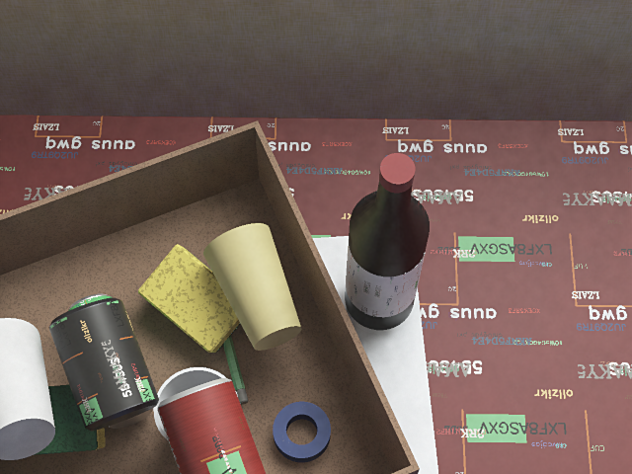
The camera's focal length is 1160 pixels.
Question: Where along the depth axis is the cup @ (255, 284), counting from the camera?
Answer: about 1.15 m

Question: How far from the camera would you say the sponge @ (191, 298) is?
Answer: about 1.21 m

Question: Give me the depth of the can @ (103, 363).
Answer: about 1.08 m

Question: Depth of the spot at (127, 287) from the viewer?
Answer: about 1.27 m

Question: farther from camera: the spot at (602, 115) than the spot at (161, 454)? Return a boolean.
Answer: true

